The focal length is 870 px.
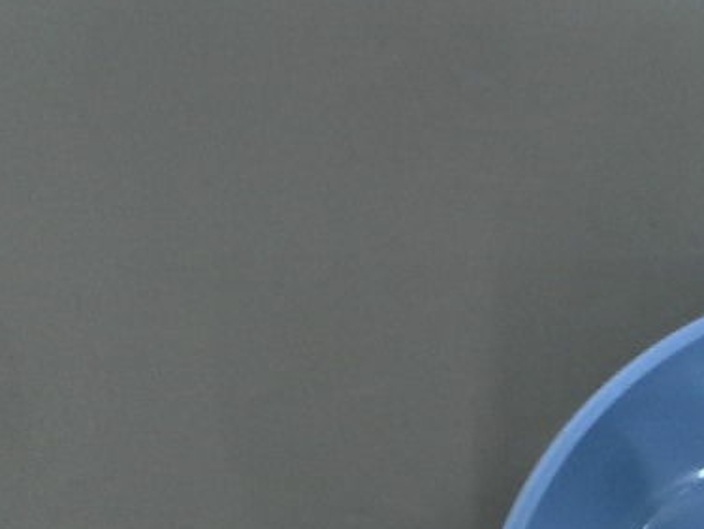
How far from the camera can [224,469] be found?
225 millimetres

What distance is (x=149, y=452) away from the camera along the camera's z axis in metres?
0.226

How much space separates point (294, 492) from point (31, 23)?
0.143 metres

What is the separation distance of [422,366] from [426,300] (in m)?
0.017

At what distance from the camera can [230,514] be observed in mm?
223

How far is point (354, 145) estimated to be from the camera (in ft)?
0.773

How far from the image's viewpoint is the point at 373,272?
0.231 metres

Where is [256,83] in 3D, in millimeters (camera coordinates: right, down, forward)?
(-25, -48, 239)

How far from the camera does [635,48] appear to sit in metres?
0.237

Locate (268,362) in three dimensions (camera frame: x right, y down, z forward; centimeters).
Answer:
(-2.2, 2.5, 22.8)

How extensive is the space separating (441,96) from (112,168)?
0.089 meters

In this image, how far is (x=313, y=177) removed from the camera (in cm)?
23.5

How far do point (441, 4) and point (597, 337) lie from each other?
0.100 meters

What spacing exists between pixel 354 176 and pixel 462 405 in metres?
0.067

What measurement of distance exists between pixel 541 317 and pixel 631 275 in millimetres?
27

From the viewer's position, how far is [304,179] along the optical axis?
0.235 metres

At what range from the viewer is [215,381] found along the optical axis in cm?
22.8

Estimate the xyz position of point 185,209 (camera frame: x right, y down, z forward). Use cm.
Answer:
(-4.4, -1.4, 23.4)
